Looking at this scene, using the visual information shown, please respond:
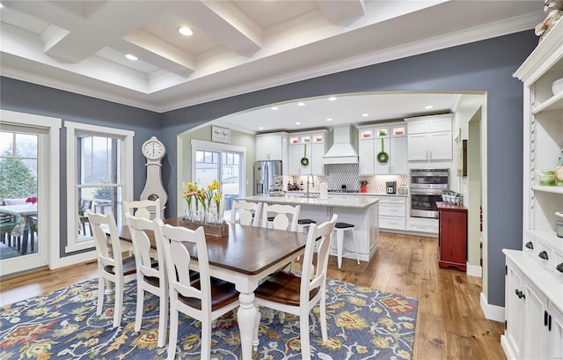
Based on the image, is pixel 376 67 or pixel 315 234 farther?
pixel 376 67

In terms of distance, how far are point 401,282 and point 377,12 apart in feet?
9.64

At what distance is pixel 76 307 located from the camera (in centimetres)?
250

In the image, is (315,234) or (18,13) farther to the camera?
(18,13)

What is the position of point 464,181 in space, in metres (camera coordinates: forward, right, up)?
(3.76, 2.72, -0.03)

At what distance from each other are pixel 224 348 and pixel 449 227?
3.25 m

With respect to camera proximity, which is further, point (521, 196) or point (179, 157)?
point (179, 157)

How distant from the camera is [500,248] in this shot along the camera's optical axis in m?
2.24

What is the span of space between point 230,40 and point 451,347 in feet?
10.9

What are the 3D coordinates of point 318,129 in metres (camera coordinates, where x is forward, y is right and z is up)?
(7.14, 1.03, 1.42)

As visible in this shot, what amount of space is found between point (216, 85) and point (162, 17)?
124 cm

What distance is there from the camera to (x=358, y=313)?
7.84 ft

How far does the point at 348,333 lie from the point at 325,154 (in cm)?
533

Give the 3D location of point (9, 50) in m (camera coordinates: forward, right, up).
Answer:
(2.71, -2.91, 1.38)

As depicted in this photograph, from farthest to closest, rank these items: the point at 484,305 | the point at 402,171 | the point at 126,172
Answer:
the point at 402,171
the point at 126,172
the point at 484,305

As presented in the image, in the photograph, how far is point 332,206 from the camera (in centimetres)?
391

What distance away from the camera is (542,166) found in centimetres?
171

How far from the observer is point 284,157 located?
24.4ft

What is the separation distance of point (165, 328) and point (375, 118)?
5824mm

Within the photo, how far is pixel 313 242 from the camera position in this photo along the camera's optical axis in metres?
1.68

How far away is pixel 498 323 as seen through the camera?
222 cm

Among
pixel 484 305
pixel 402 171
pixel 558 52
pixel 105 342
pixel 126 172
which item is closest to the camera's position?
pixel 558 52

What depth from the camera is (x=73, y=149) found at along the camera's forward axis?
3.68m
